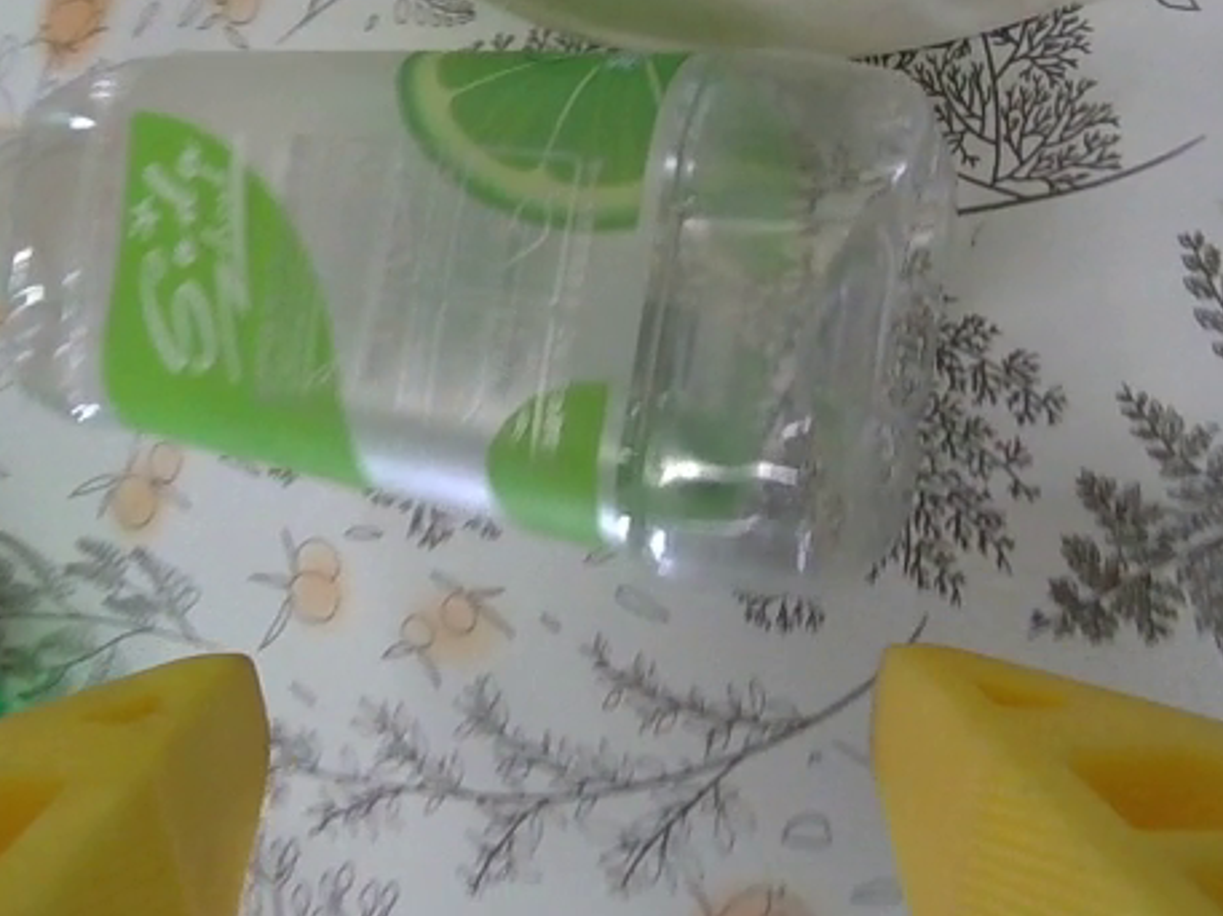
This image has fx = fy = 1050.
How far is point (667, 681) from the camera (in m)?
0.158
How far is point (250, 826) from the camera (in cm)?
9.0
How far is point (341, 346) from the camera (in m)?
0.116
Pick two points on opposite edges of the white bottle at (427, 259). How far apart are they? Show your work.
Actual size ≈ 4.9 cm
Edges: (406, 492), (446, 54)
Size in pixels = √((446 - 406)² + (492 - 54)²) = 440 px
